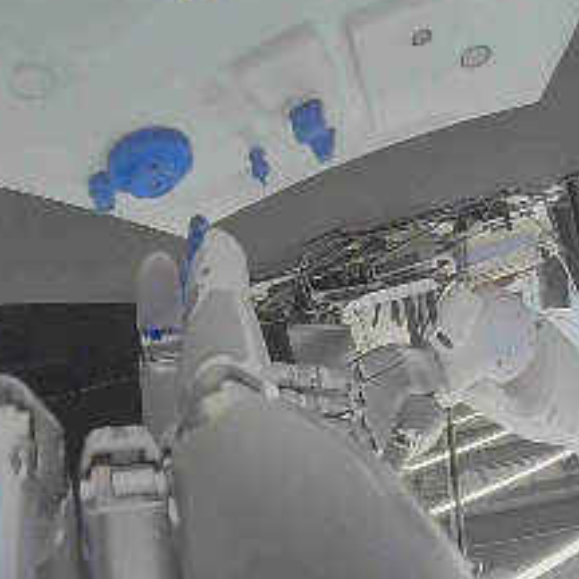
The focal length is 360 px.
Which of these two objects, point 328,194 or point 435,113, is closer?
point 435,113

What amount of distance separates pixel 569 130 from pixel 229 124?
16.02 inches

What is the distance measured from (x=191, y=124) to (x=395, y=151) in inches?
8.81

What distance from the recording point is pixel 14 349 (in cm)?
63.2

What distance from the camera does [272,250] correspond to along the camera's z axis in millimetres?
617

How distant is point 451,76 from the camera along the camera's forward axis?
0.798ft

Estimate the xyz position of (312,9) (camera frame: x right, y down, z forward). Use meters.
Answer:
(0.011, -0.118, 0.173)

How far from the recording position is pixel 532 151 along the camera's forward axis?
42.5cm

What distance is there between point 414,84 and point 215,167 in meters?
0.17

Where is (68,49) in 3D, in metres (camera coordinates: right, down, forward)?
(-0.102, -0.096, 0.145)

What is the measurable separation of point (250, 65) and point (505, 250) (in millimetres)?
933

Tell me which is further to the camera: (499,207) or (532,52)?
(499,207)

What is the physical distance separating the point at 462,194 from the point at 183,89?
50.6cm

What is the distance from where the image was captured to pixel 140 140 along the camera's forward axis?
223mm

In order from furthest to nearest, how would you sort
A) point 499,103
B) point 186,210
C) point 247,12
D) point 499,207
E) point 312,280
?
point 312,280 > point 499,207 > point 186,210 > point 499,103 > point 247,12

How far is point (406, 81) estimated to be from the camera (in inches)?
9.58

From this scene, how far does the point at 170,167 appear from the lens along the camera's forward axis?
0.816 feet

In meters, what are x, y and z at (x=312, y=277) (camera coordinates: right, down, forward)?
(0.051, -0.022, 0.825)

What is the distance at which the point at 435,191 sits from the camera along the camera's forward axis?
0.53 meters

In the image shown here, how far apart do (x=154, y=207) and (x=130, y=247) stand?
99 mm

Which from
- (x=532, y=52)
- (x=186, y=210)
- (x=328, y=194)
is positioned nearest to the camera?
(x=532, y=52)

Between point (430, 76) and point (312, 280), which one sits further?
point (312, 280)

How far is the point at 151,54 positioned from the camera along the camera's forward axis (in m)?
0.17
